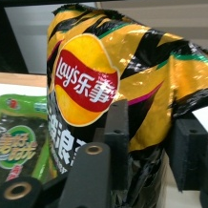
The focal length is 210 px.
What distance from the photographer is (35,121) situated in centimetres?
25.2

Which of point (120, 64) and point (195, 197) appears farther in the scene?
point (195, 197)

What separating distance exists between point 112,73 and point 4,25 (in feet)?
5.136

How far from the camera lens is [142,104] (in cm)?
9.4

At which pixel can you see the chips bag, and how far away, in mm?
(117, 71), 102 mm

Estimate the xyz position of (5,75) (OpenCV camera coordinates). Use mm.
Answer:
(-265, -77, 595)

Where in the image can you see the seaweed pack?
(8, 147)

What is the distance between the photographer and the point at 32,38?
159.9 cm

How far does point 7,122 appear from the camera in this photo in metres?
0.268

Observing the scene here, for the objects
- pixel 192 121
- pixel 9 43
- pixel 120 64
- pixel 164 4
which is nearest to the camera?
pixel 192 121

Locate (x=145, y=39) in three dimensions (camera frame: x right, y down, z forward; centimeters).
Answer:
(1.9, -3.0, 9.4)

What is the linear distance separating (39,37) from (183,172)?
5.453ft

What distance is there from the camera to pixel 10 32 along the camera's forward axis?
146.9cm

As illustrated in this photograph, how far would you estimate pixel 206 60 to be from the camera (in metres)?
0.084

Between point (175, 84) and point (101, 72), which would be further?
point (101, 72)

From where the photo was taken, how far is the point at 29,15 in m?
1.503

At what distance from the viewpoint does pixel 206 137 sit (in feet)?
0.236

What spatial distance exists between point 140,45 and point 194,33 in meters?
1.320

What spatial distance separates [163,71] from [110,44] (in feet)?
0.102
